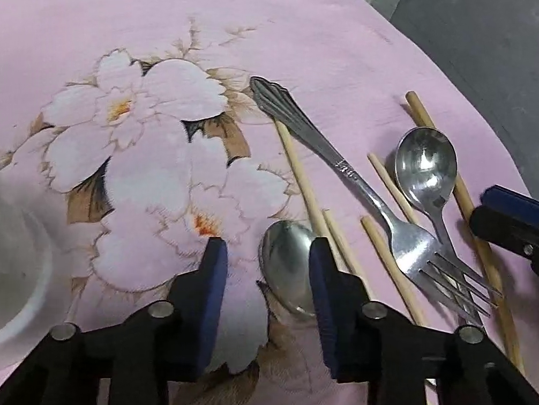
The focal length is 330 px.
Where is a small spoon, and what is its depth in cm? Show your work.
Position in the image: (287, 269)
Edges: (286, 310), (287, 219)
Apparent size = sqrt((287 - 286)**2 + (310 - 219)**2) = 91 px
Physical size ~ 3.7 cm
Distance from the camera = focal length * physical size / apparent size = 330 * 3.7 / 91 = 13.4 cm
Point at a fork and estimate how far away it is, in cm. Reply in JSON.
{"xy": [349, 177], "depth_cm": 16.5}
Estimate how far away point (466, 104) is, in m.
0.25
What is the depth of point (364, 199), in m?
0.16
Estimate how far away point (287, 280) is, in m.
0.12
